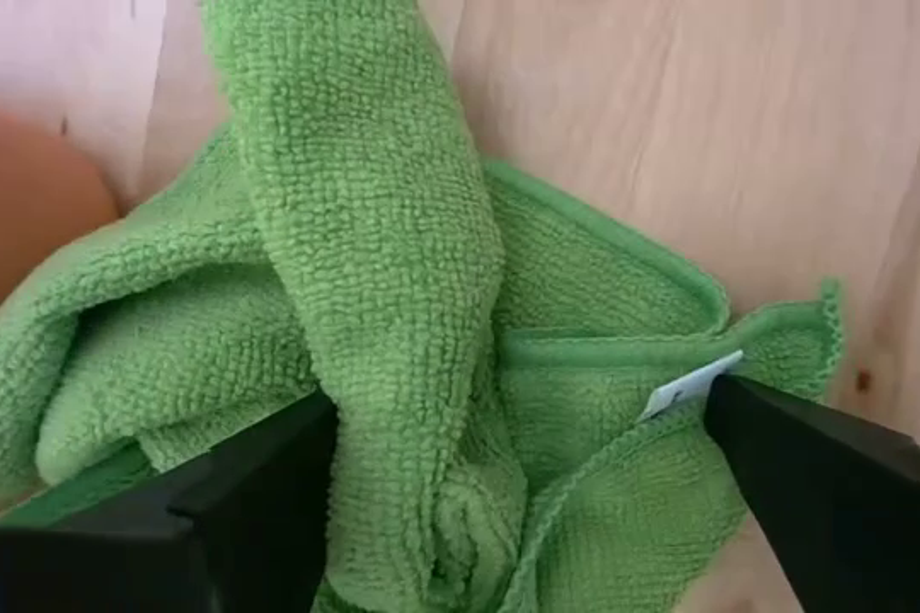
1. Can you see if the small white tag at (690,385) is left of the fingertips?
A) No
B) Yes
A
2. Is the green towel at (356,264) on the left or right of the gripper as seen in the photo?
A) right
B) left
B
